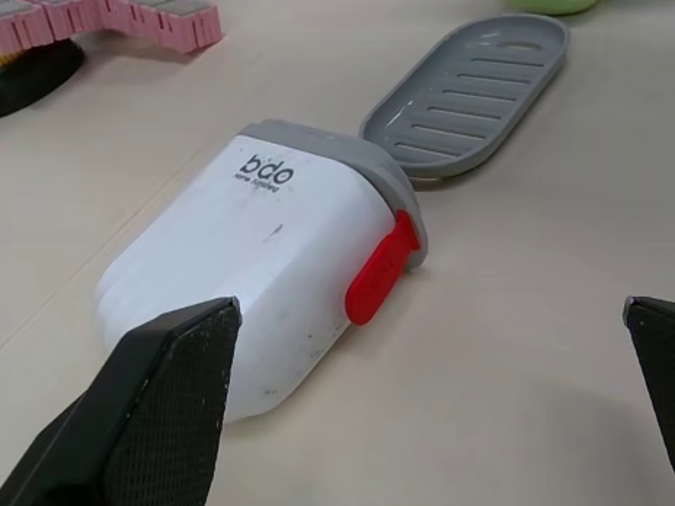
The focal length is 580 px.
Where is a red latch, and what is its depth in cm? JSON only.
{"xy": [378, 274], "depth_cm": 15.1}
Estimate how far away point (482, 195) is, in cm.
18.6
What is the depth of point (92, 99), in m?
0.315
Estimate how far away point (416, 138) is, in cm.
20.7
